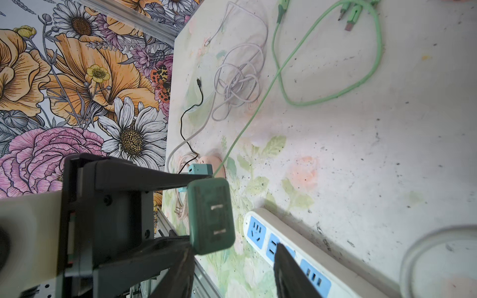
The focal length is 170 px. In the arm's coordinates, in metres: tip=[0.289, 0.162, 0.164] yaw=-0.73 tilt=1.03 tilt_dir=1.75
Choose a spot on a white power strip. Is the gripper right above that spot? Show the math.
White power strip: at (335, 281)
Going straight down, the gripper lands at: (345, 212)
Error right in the image ≈ -0.002 m
Error up in the image ≈ -0.061 m
Image right, in the arm's axes = (cos(yaw), sin(yaw)) = (cos(-0.73), sin(-0.73)) = (0.745, -0.667)
Image up, in the arm's axes = (-sin(yaw), cos(yaw)) = (0.667, 0.745)
Move = error right * image right + error up * image up = -0.002 * (0.745, -0.667) + (-0.061) * (0.667, 0.745) = (-0.042, -0.044) m
Target = tip + move = (0.289, 0.162) + (-0.042, -0.044) = (0.247, 0.118) m
Length of the move = sqrt((-0.042)^2 + (-0.044)^2) = 0.061 m
Lined up (within 0.02 m)? 0.061 >= 0.02, so no
